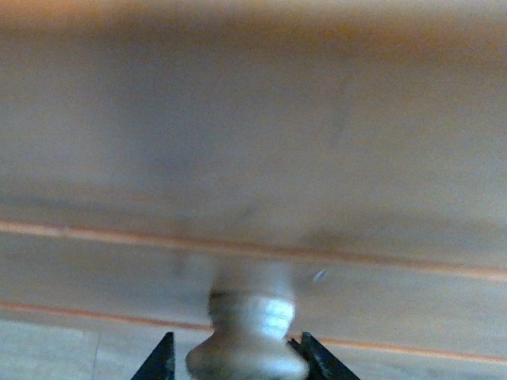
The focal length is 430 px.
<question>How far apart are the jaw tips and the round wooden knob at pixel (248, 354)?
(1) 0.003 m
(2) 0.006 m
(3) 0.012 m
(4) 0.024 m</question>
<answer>4</answer>
